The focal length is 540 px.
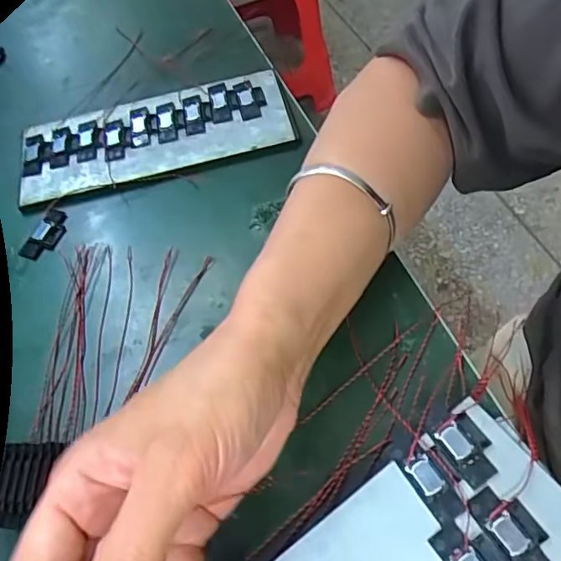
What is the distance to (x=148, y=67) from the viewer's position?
445mm

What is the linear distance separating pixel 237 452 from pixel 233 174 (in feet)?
0.772

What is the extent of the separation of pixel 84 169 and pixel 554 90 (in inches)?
11.89

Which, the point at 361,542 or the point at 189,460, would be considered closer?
the point at 189,460

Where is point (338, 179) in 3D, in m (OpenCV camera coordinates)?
(0.030, -0.052, 0.281)

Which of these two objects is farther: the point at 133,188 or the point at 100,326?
the point at 133,188

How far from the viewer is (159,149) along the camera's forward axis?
39.4 centimetres

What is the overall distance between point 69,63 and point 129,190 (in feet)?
0.626

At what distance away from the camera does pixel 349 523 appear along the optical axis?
0.243m

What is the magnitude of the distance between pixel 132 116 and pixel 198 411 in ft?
0.963

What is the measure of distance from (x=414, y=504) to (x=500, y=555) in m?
0.039

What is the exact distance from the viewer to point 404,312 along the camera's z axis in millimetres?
311

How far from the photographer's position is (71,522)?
0.624ft

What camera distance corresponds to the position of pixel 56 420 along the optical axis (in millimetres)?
297

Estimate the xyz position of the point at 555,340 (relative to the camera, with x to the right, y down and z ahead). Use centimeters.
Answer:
(20.8, 4.5, 41.2)

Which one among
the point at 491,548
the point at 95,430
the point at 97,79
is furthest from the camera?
the point at 97,79

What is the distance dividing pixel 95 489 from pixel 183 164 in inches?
9.67

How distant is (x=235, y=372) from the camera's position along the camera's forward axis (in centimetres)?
20.3

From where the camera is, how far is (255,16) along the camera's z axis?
1727 mm

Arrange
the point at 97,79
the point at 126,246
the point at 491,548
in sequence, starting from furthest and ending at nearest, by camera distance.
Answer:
1. the point at 97,79
2. the point at 126,246
3. the point at 491,548

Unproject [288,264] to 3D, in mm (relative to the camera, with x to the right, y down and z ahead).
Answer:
(4, -7, 245)

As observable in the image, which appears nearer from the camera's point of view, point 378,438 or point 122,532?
point 122,532

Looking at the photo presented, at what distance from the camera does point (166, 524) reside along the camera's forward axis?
0.172 metres
